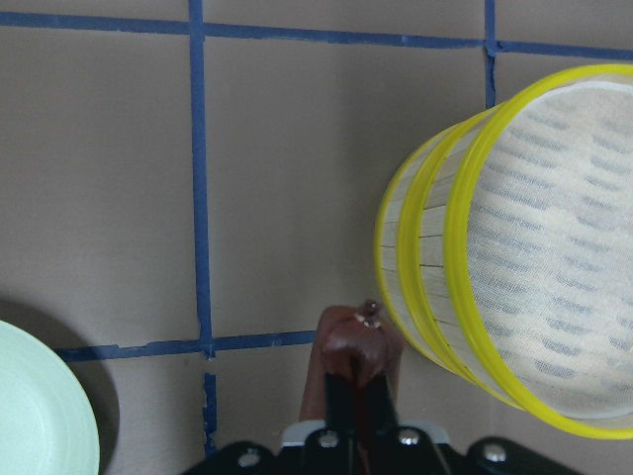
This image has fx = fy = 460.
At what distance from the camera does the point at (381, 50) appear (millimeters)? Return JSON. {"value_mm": 377}
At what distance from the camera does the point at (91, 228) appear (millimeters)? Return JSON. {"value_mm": 334}
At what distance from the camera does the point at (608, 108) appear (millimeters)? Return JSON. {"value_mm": 306}
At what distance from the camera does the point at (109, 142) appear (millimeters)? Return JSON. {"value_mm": 336}
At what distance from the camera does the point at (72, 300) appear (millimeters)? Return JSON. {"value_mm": 331}
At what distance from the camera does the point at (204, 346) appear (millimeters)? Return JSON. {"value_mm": 349}
